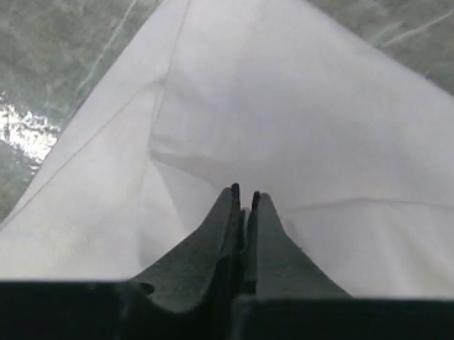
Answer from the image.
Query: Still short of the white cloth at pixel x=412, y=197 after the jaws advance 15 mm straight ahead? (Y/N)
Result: Y
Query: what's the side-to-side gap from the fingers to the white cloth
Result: Taken left-right from the claw, the white cloth is located 66 mm right.
